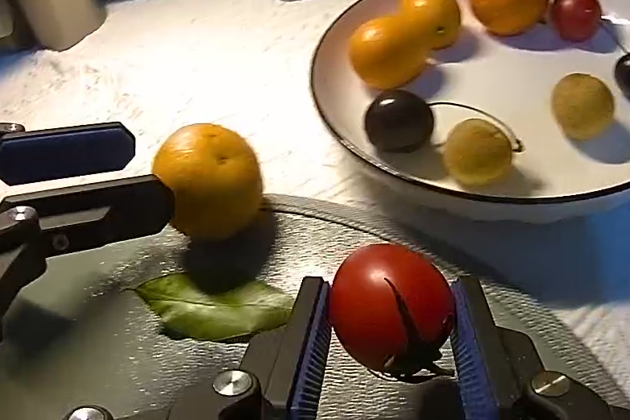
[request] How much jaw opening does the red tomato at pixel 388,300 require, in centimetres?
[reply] 2.9 centimetres
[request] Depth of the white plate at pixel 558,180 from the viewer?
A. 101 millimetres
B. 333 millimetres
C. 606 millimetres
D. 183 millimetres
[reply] D
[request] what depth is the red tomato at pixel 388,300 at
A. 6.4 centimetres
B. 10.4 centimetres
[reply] B
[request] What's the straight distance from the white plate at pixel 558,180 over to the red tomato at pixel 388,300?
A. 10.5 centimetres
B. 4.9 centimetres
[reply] A
